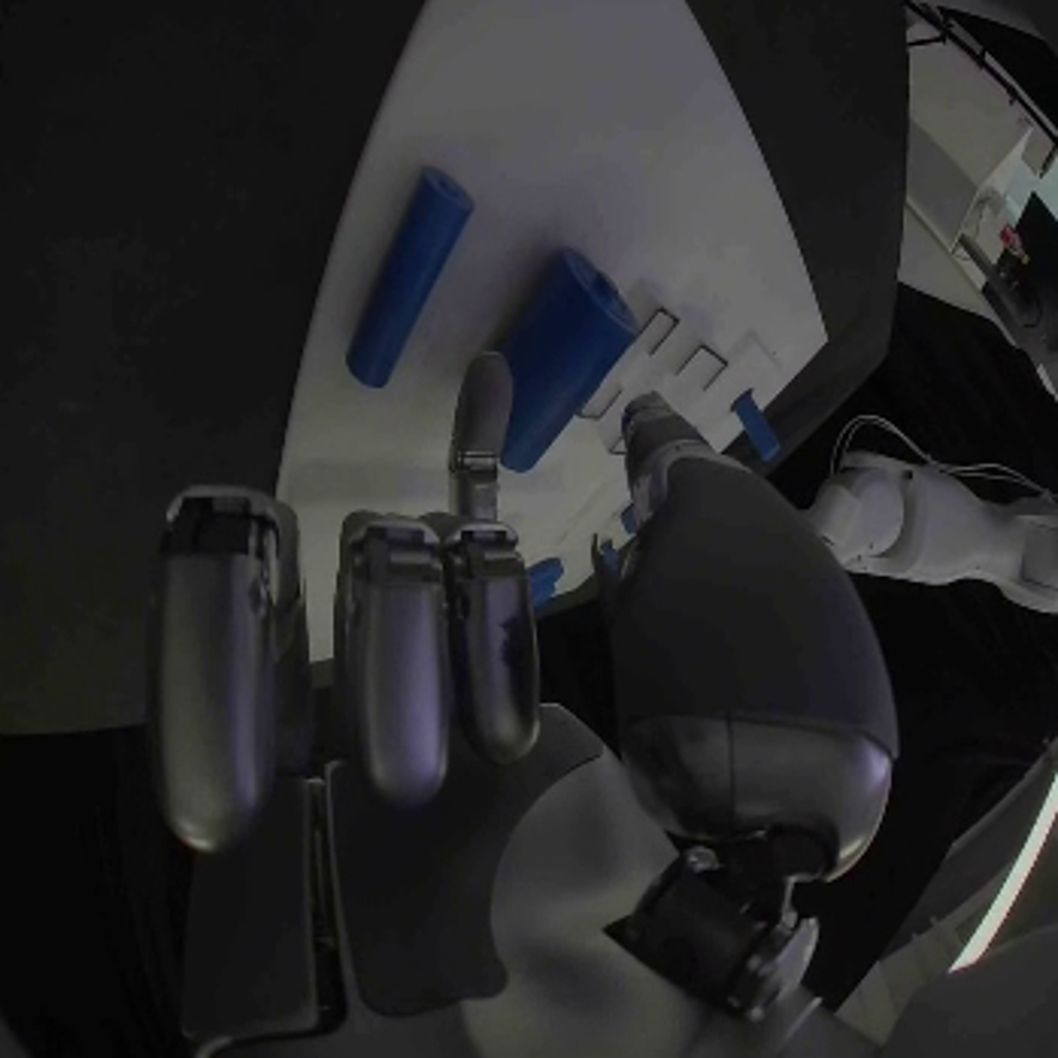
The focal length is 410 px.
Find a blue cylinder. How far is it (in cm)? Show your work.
Location: (574, 322)
Endpoints: (511, 336), (590, 397)
Span in pixels = sqrt((590 - 511)**2 + (397 - 336)**2) = 100 px
Actual span ~ 3.0 cm
Depth = focal length * actual span / span in pixels = 410 * 3.0 / 100 = 12.3 cm
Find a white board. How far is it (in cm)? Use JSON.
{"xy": [556, 65], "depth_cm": 8.3}
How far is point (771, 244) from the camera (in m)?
0.175
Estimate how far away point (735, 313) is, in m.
0.206
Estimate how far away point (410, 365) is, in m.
0.133
